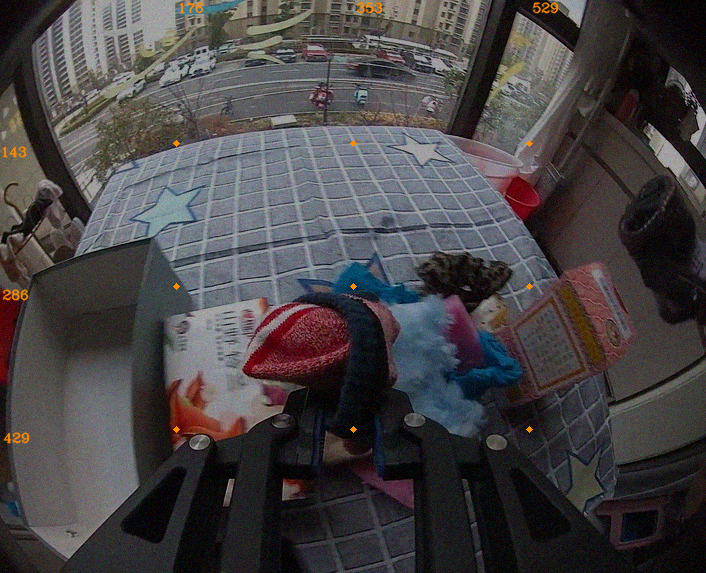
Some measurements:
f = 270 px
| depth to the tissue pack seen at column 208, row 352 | 17.8 centimeters |
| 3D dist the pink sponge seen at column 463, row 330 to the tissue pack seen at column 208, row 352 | 20.6 centimeters |
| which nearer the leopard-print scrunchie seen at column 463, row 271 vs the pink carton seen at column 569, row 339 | the pink carton |
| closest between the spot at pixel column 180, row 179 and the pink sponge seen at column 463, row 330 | the pink sponge seen at column 463, row 330 |
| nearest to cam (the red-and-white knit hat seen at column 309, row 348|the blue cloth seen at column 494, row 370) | the red-and-white knit hat |
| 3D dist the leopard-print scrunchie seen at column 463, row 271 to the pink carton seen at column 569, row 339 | 11.5 centimeters |
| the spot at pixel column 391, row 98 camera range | 85.0 centimeters |
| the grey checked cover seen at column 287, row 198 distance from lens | 35.7 centimeters |
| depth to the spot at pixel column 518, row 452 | 5.8 centimeters |
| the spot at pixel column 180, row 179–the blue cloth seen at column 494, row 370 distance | 51.7 centimeters |
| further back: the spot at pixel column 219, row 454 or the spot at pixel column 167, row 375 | the spot at pixel column 167, row 375 |
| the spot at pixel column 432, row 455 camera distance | 6.4 centimeters |
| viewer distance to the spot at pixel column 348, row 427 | 8.4 centimeters |
